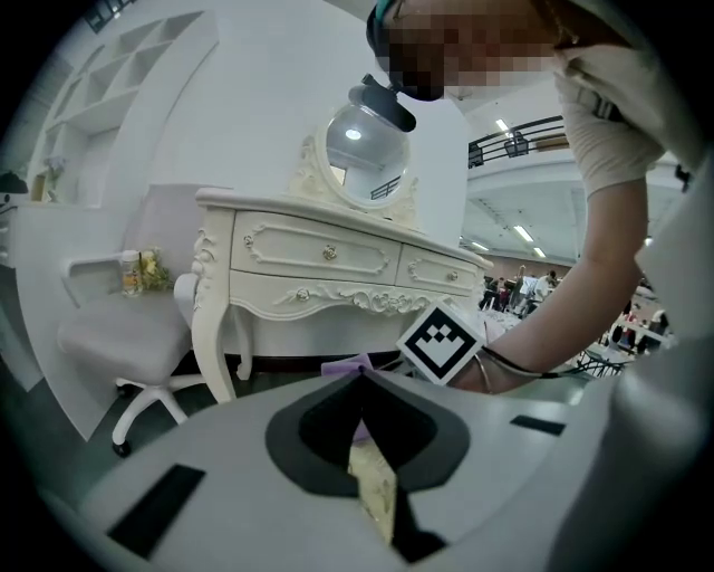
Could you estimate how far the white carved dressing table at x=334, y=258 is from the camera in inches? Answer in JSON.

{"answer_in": 13.8}

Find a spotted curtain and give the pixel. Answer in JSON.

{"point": null}

